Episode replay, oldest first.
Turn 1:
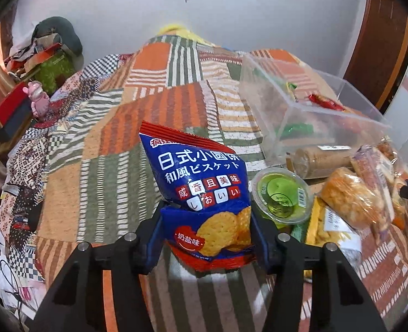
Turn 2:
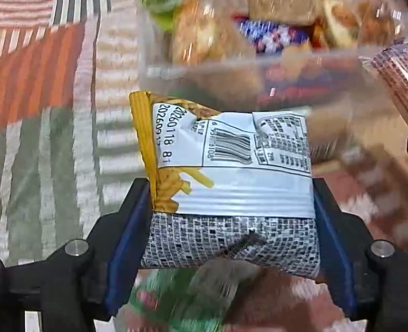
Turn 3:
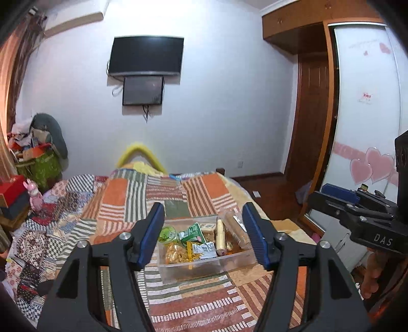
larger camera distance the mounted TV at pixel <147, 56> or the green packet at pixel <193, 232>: The mounted TV.
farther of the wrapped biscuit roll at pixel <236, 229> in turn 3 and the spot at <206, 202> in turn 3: The spot at <206, 202> in turn 3.
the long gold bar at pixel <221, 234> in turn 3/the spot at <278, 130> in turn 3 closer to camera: The long gold bar at pixel <221, 234> in turn 3.
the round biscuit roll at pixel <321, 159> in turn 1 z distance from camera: 14.5 centimetres.
